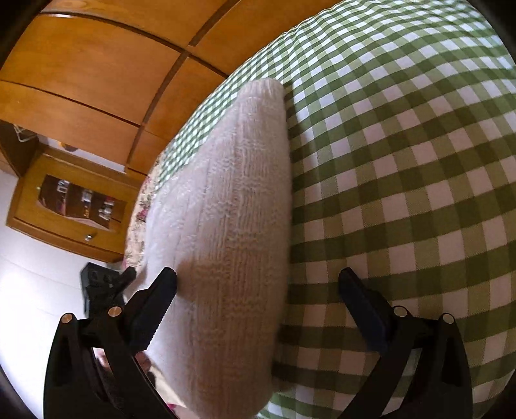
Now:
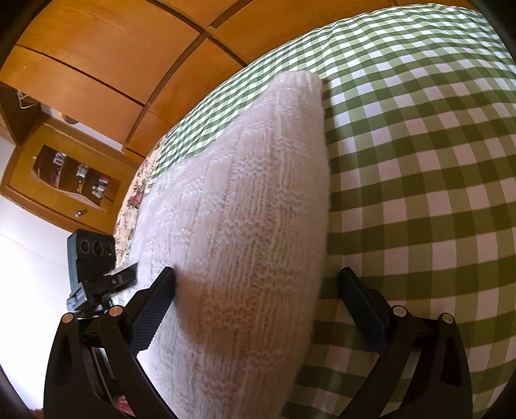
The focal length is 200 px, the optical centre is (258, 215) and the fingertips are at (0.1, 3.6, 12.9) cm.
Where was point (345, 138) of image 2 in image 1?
[305, 131]
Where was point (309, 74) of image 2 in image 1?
[270, 81]
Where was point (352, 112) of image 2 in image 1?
[310, 106]
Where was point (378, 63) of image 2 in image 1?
[333, 58]
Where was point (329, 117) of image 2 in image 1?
[291, 115]
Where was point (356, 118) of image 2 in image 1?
[313, 111]
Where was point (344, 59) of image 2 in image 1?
[305, 59]
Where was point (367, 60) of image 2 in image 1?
[324, 56]
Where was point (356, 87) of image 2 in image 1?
[314, 83]
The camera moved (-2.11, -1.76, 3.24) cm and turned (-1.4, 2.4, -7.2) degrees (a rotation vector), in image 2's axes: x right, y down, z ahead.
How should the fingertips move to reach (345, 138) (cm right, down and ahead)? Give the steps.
Match in image 1: (305, 131)
Lens distortion: too large to triangulate
Depth ≈ 13.2 cm
Right of the camera ≈ 6.6 cm
Down from the camera ≈ -5.7 cm
From the fingertips = (right, down, depth) - fingertips = (6.6, -5.7, 13.2) - (0.1, 3.6, 12.9) = (6.5, -9.3, 0.3) cm
Is that point where the fingertips would close? no
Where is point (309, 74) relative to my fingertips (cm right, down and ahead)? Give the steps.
Match in image 1: (270, 81)
Lens distortion: too large to triangulate
Depth ≈ 16.3 cm
Right of the camera ≈ 5.3 cm
Down from the camera ≈ -14.5 cm
From the fingertips = (right, down, depth) - fingertips = (5.3, -14.5, 16.3) - (0.1, 3.6, 12.9) = (5.2, -18.1, 3.4) cm
Is that point where the fingertips would close? no
